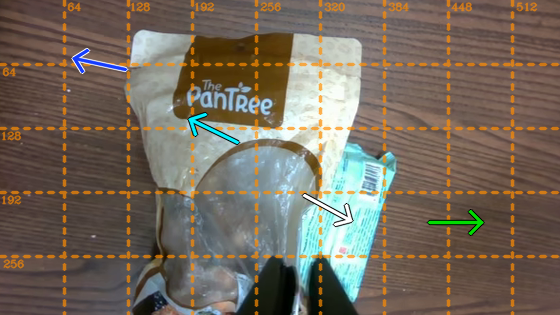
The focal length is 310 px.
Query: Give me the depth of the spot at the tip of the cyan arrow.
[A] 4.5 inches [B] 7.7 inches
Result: [B] 7.7 inches
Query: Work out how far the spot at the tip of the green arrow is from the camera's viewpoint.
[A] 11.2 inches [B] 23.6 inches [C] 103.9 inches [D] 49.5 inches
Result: [A] 11.2 inches
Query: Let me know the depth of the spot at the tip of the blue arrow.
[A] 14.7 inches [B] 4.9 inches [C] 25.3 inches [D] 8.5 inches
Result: [D] 8.5 inches
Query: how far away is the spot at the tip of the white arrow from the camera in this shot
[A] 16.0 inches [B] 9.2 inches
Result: [B] 9.2 inches
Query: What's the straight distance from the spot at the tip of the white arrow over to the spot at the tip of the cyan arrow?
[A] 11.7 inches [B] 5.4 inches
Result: [B] 5.4 inches
